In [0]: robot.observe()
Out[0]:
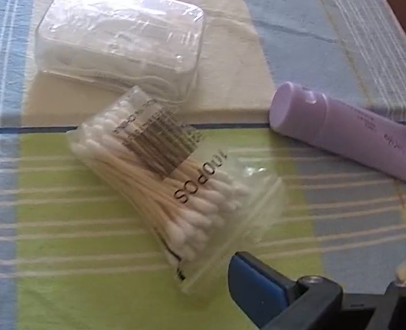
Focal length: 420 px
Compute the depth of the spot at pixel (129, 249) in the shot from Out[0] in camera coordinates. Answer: ~0.186 m.
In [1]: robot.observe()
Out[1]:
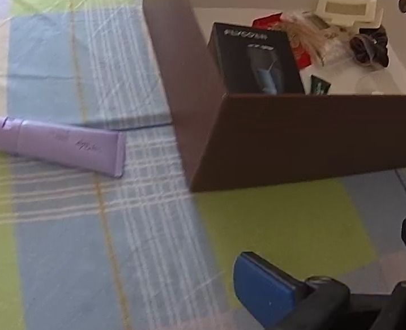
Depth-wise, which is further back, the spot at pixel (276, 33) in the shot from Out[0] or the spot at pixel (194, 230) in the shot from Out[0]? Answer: The spot at pixel (276, 33) in the shot from Out[0].
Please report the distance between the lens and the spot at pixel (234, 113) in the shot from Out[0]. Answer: ~0.237 m.
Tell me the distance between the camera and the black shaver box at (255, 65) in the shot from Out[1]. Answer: ~0.383 m.
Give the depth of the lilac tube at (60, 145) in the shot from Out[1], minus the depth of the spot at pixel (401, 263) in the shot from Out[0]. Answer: 0.112 m.
